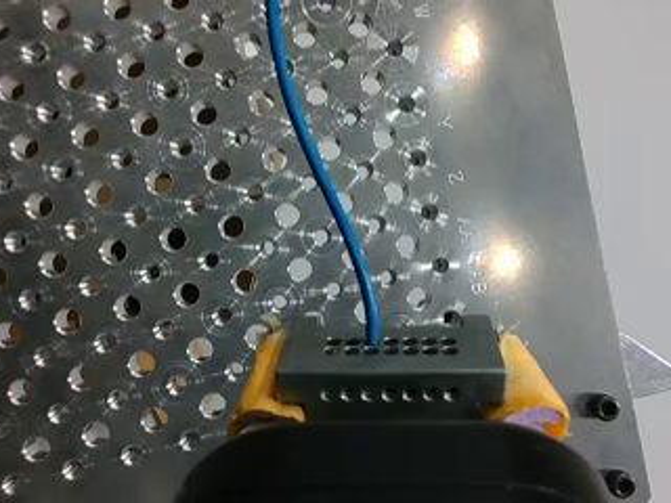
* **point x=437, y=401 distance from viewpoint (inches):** 4.1
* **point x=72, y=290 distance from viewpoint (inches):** 8.8
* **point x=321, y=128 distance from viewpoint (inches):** 8.9
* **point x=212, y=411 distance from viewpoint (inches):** 8.8
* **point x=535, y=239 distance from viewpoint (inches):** 9.1
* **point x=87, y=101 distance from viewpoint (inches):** 8.8
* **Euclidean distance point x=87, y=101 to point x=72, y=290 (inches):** 2.5
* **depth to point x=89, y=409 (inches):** 8.8
